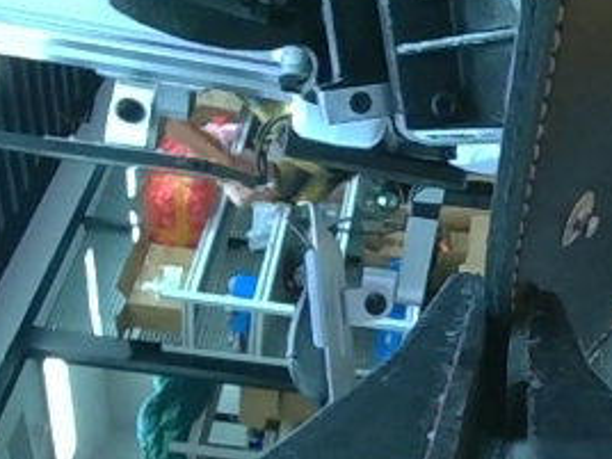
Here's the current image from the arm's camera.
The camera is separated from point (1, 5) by 0.927 m.
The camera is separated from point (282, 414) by 4.841 m.
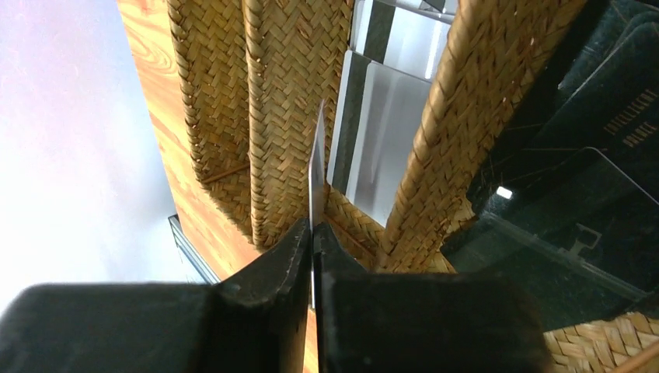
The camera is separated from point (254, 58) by 0.138 m.
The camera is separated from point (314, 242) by 0.118 m.
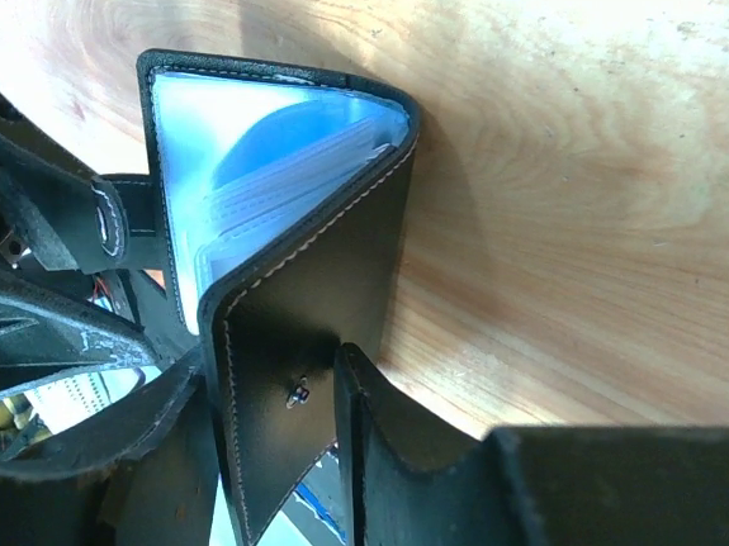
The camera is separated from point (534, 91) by 0.110 m.
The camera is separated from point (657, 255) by 0.107 m.
